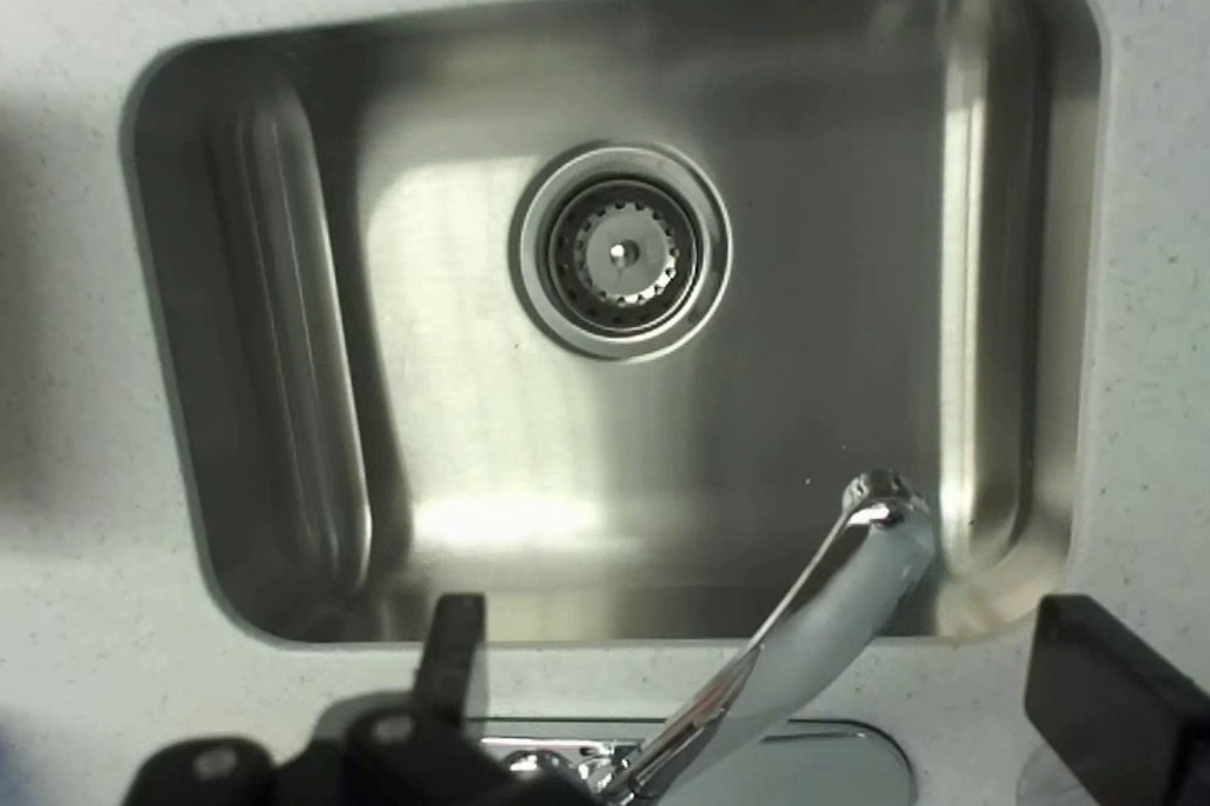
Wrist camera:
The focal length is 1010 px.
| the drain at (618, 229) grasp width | 4.6 inches |
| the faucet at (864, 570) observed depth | 10.8 inches |
